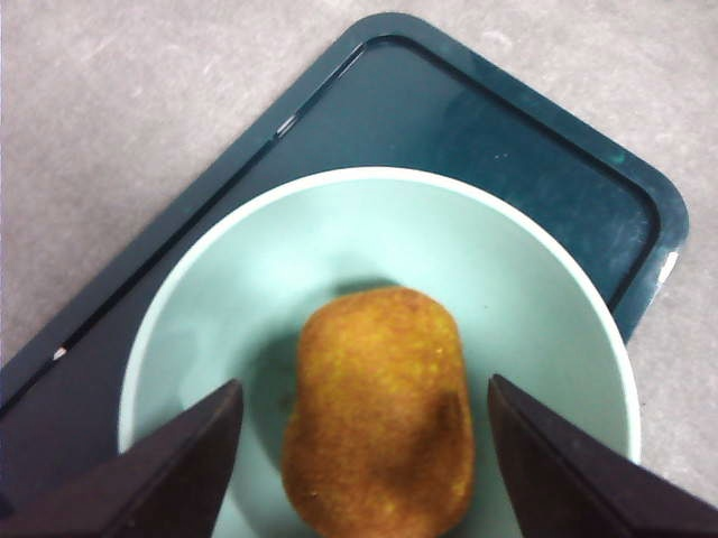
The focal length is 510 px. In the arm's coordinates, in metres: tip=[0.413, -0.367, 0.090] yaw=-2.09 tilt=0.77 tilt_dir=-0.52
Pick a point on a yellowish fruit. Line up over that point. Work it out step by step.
Yellowish fruit: pixel (377, 408)
Going straight down, the gripper lands at: (371, 398)
Gap right in the picture ≈ 0.001 m
Gap up in the picture ≈ -0.003 m
Picture right, in the arm's axes = (cos(yaw), sin(yaw)) = (cos(-2.09), sin(-2.09)) = (-0.496, -0.868)
Picture up, in the arm's axes = (-sin(yaw), cos(yaw)) = (0.868, -0.496)
Move = gap right × picture right + gap up × picture up = 0.001 × (-0.496, -0.868) + (-0.003) × (0.868, -0.496) = (-0.003, 0.001) m
New position = tip + move = (0.413, -0.367) + (-0.003, 0.001) = (0.410, -0.366) m
Distance to move = √((-0.003)² + 0.001²) = 0.003 m
Already lined up (within 0.02 m)? 0.003 < 0.02, so yes
